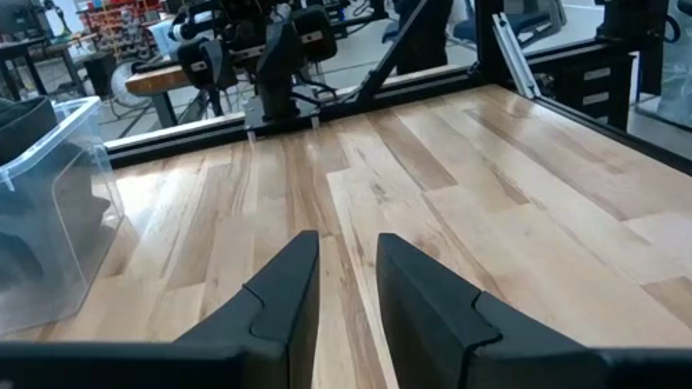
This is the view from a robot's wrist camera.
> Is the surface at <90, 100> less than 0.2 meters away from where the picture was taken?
no
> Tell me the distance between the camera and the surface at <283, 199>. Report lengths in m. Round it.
about 0.52 meters
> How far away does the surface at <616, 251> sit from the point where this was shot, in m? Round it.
about 0.35 meters
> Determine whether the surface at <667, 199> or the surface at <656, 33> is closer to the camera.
the surface at <667, 199>
